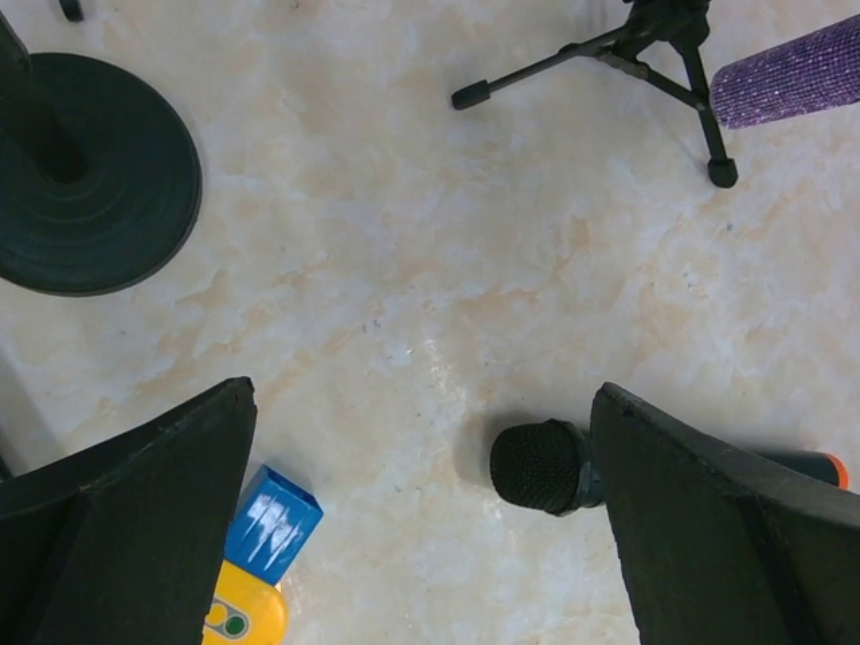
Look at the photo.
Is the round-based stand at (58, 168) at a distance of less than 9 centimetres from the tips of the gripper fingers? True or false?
false
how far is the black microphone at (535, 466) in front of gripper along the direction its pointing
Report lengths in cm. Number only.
5.0
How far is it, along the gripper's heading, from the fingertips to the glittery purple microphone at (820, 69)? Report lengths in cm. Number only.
17.8
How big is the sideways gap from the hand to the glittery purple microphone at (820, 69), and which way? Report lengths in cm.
right 18.5
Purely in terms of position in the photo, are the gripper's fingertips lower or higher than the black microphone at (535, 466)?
higher
